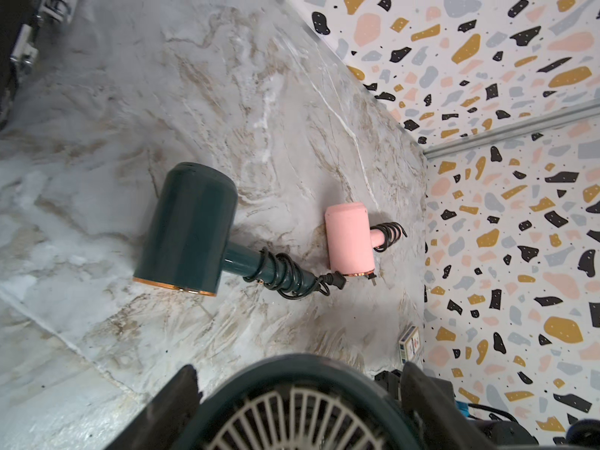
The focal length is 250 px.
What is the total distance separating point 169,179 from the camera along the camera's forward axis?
23.7 centimetres

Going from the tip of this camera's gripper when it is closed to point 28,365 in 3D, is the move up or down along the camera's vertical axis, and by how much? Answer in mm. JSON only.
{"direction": "down", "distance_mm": 51}

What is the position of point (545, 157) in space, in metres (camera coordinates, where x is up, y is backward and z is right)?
(0.165, -0.670, 0.646)

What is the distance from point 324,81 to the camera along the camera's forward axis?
0.47 metres

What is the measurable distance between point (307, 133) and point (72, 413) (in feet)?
1.40

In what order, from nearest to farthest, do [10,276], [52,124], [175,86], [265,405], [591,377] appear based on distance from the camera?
[265,405]
[10,276]
[52,124]
[175,86]
[591,377]

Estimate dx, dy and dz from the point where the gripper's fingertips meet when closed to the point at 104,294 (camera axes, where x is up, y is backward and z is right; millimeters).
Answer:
(-8, -140, -182)

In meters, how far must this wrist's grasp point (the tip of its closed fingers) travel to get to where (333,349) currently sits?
0.40

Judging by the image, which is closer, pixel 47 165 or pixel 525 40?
pixel 47 165

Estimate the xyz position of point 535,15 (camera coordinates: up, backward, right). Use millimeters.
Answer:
(328, -436, 395)

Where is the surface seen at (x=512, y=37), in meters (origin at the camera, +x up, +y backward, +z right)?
(0.321, -0.474, 0.389)

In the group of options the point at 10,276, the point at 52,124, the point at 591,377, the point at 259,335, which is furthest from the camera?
the point at 591,377

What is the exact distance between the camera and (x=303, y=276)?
355 mm

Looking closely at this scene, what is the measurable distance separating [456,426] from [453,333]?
0.84m

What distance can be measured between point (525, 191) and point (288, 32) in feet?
2.35

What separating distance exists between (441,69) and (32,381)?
756 millimetres

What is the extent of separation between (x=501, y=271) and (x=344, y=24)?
2.295 ft

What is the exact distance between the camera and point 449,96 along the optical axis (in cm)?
62.0

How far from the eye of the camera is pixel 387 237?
50.2 centimetres

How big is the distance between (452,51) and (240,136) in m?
0.46

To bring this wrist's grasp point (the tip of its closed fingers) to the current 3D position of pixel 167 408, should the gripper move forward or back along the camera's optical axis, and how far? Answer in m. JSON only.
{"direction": "back", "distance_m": 0.027}

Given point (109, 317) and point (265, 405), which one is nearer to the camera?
point (265, 405)

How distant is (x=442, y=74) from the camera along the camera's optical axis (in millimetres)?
561

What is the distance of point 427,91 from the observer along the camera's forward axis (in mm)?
610

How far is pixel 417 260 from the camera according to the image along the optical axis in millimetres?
741

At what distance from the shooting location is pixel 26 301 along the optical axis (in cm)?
19.9

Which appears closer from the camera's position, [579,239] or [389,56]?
[389,56]
